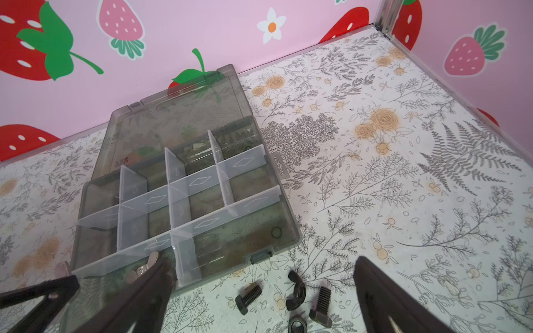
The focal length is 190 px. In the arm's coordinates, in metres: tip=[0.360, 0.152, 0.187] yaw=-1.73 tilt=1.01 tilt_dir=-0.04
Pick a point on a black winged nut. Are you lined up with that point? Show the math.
Black winged nut: at (297, 291)
Where the gripper would land if lowered straight down: (287, 276)
Error right in the picture ~ 0.012 m
Error up in the picture ~ -0.014 m
Picture right, in the arm's axes = (cos(yaw), sin(yaw)) = (cos(-1.73), sin(-1.73)) = (-0.159, -0.987)
Picture up, in the arm's axes = (-sin(yaw), cos(yaw)) = (0.987, -0.159)
Move = error right * picture right + error up * picture up = 0.012 * (-0.159, -0.987) + (-0.014) * (0.987, -0.159) = (-0.016, -0.010) m
Goal = tip + move = (0.360, 0.152) + (-0.016, -0.010) = (0.344, 0.142) m
Length of the move = sqrt((-0.016)**2 + (-0.010)**2) = 0.019 m
Lined up (within 0.02 m)? 0.019 < 0.02, so yes
